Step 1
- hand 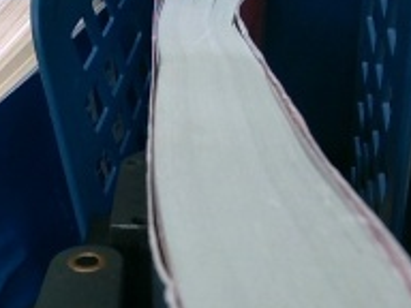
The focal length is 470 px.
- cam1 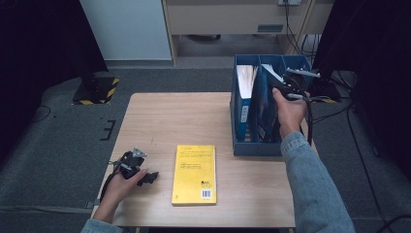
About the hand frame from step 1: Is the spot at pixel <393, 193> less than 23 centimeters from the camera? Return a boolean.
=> true
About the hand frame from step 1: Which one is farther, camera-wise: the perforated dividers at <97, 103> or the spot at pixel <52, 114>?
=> the perforated dividers at <97, 103>
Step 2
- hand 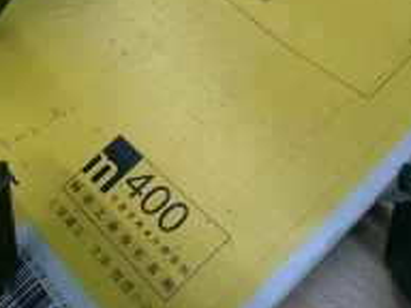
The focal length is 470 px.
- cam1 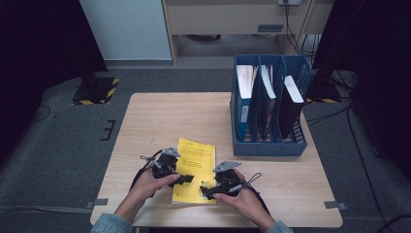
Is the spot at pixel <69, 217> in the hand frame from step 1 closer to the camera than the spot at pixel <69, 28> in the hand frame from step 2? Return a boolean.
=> false
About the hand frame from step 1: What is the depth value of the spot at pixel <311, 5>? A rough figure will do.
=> approx. 18 centimeters
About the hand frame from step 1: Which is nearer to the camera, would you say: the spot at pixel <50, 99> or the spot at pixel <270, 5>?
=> the spot at pixel <50, 99>
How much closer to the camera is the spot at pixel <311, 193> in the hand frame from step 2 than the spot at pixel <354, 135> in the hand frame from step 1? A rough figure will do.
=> 11 centimeters
